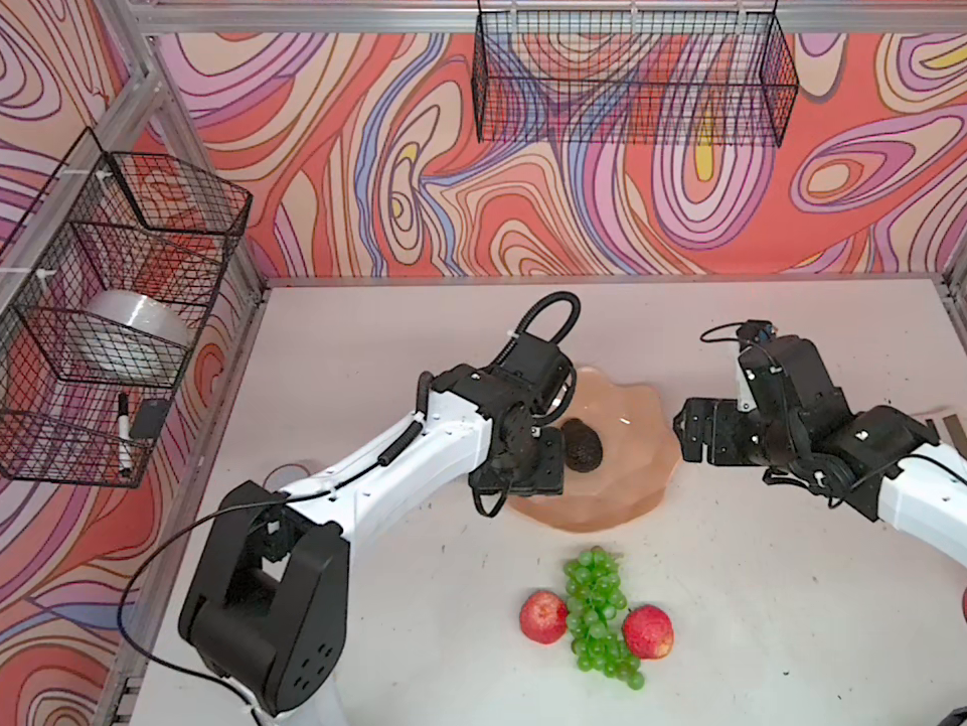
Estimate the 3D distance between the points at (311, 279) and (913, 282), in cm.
103.8
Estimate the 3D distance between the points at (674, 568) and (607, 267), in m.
0.552
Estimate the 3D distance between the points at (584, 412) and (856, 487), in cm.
50.0
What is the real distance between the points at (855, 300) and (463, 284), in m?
0.672
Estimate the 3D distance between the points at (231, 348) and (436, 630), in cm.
60.9
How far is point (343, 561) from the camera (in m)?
0.467
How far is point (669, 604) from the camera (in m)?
0.895
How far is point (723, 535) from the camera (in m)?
0.949
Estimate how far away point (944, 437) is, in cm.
101.5
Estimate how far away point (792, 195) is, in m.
1.168
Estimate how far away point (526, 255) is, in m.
1.243
